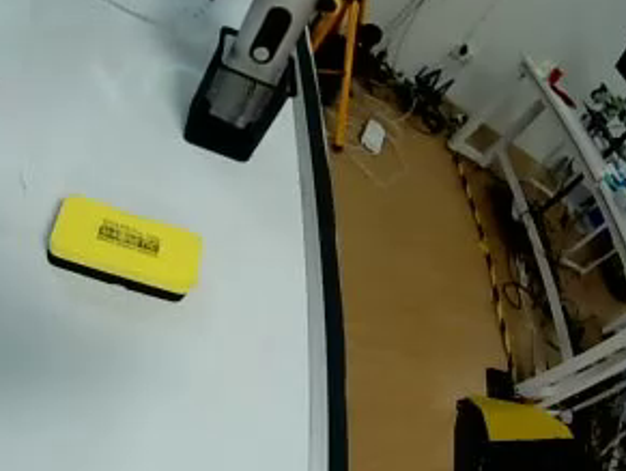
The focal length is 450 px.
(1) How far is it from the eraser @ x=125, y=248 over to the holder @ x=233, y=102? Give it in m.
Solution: 0.168m
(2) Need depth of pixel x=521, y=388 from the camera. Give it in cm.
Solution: 176.1cm
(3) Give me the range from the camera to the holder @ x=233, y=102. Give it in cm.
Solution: 39.1cm
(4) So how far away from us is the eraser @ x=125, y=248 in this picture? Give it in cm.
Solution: 30.8cm
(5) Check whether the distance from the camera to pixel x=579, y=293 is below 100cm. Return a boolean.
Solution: False
